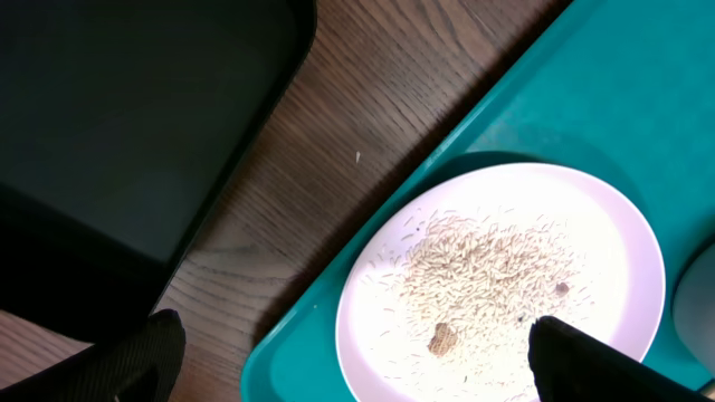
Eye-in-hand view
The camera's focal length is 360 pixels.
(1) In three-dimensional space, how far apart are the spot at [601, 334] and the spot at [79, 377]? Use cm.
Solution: 26.4 cm
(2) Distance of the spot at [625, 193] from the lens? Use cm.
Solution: 20.5 cm
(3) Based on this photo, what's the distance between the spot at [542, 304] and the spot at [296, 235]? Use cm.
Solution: 15.0 cm
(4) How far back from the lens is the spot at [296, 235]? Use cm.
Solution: 20.1 cm
